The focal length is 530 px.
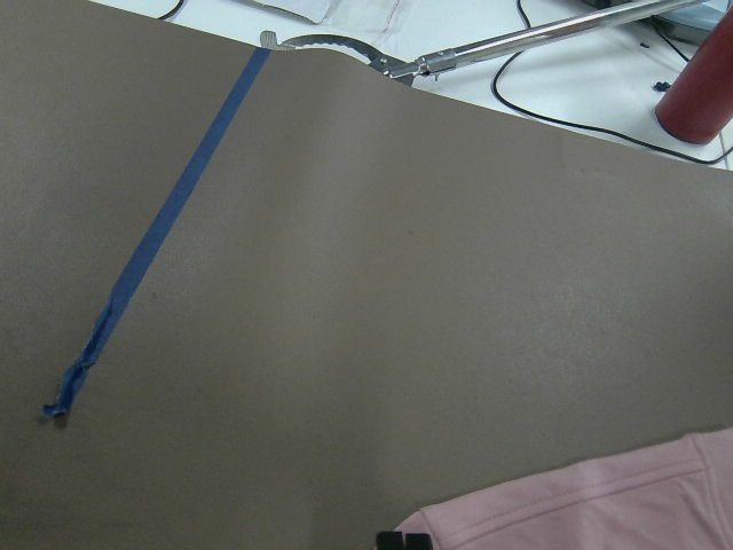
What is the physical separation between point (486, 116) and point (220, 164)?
0.551 feet

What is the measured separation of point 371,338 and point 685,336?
0.528 ft

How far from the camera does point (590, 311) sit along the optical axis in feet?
0.884

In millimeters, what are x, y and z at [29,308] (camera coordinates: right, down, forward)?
(-147, 13, 231)

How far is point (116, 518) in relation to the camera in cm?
19.3

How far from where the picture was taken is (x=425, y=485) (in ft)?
0.703

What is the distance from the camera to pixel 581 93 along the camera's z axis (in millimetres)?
535

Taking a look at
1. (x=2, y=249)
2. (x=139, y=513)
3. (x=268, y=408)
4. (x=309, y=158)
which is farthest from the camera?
(x=309, y=158)

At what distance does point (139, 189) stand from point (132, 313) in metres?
0.072

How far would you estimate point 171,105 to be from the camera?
30.7cm

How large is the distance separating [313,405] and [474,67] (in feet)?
1.405

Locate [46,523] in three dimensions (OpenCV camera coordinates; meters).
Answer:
(-0.115, 0.088, 0.190)

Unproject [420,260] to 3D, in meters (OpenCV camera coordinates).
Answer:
(0.028, -0.009, 0.272)

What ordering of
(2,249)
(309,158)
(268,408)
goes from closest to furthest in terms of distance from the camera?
(268,408) → (2,249) → (309,158)

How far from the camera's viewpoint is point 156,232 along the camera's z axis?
26.1cm

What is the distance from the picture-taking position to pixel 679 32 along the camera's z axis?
0.593 meters

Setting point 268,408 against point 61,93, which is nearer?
point 268,408

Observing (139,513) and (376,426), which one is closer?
(139,513)

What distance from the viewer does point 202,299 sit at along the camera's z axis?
24.4 centimetres

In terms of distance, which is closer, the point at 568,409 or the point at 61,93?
the point at 568,409

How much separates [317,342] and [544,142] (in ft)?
0.648

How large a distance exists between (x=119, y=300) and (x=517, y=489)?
189 mm

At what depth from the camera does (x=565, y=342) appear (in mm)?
258
